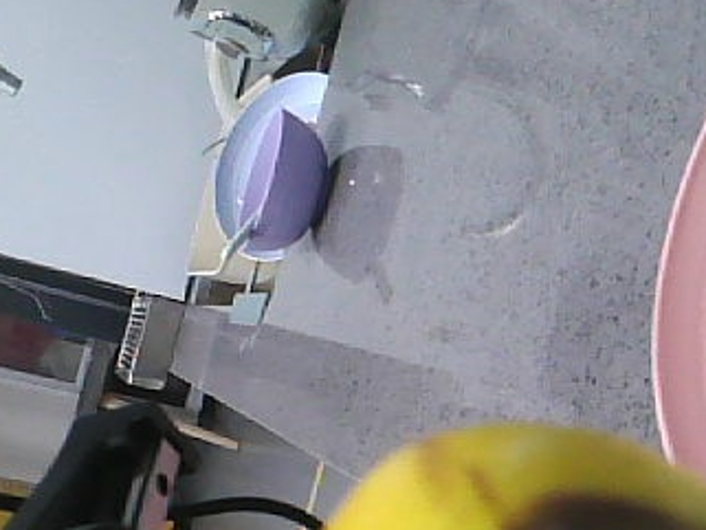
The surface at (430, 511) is 17.6 cm above the table.
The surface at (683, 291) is 2.3 cm above the table.
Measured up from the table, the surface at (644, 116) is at 0.0 cm.
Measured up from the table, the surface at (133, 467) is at 17.5 cm.
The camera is 20.6 cm above the table.
